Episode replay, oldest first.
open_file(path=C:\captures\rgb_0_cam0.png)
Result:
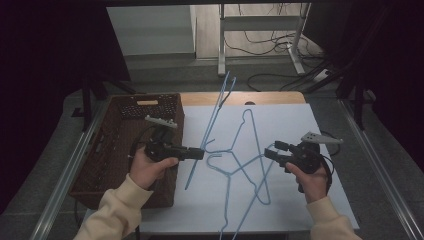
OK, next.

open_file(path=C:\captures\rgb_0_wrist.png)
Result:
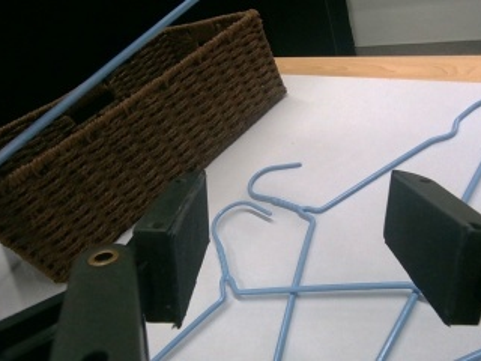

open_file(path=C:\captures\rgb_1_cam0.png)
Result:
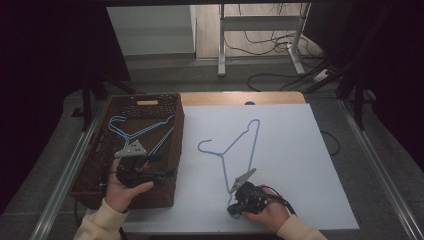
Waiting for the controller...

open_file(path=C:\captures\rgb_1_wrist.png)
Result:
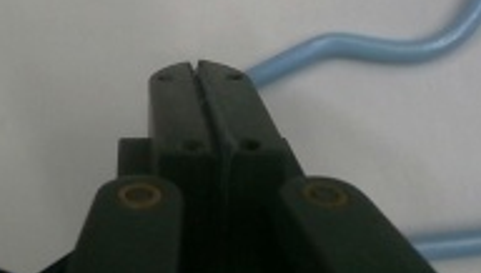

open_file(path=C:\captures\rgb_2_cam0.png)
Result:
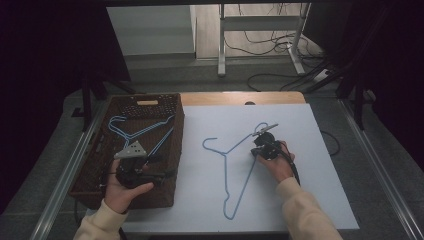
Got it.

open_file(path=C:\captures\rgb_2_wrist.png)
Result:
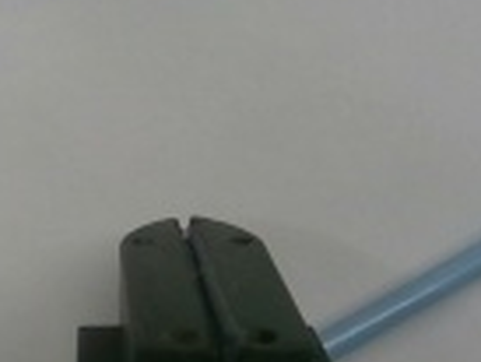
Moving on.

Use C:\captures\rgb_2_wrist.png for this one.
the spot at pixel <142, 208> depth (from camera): 0.118 m
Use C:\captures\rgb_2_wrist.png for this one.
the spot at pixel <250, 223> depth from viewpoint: 0.120 m
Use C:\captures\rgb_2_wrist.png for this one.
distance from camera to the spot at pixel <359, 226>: 0.122 m
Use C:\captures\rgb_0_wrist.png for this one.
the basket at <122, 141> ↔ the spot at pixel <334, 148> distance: 0.224 m
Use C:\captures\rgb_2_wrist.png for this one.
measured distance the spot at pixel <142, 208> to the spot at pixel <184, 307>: 0.041 m
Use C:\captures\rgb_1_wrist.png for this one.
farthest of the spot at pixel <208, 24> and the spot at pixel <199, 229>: the spot at pixel <208, 24>
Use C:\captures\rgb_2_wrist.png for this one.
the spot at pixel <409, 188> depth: 0.125 m
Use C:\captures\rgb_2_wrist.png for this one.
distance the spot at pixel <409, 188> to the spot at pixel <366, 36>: 0.027 m
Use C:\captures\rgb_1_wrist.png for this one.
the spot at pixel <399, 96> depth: 0.110 m
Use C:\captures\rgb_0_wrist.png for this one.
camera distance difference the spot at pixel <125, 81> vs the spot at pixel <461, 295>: 0.513 m
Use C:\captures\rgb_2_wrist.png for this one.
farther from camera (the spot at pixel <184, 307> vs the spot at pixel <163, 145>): the spot at pixel <163, 145>
